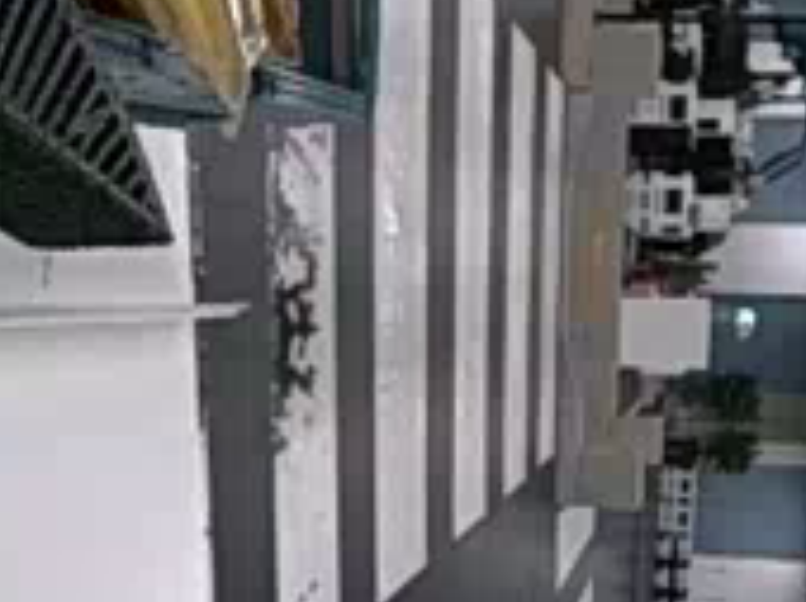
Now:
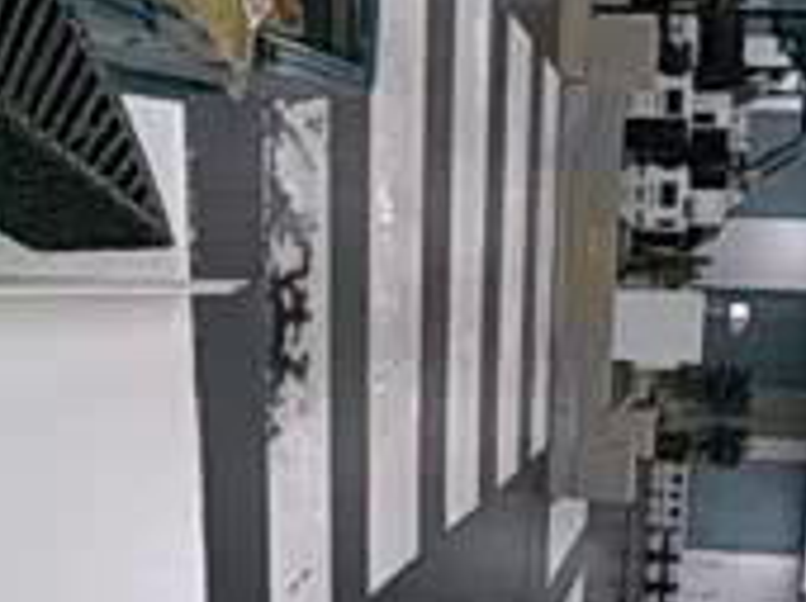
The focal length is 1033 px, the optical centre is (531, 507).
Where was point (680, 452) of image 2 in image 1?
[688, 458]
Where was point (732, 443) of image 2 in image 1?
[740, 448]
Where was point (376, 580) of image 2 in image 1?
[384, 591]
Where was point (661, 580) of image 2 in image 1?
[670, 586]
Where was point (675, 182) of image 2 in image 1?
[680, 189]
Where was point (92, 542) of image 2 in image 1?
[96, 569]
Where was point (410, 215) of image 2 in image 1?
[414, 226]
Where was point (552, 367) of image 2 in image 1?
[558, 375]
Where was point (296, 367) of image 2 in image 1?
[302, 379]
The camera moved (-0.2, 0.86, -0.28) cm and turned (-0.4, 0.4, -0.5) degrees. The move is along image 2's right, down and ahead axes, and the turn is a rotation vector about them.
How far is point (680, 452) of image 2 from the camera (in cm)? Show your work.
Match in image 1: (688, 458)
Lens distortion: small
Without the rotation = (688, 458) rotated by (0.4, -0.4, 0.5) degrees = (681, 452)
Disparity in x = 681 - 680 = 1 px, too small to triangulate
Depth: about 1393.1 cm
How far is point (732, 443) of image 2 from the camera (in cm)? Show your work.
Match in image 1: (740, 448)
Lens distortion: small
Without the rotation = (740, 448) rotated by (0.4, -0.4, 0.5) degrees = (733, 443)
Disparity in x = 733 - 732 = 1 px, too small to triangulate
Depth: about 1376.8 cm
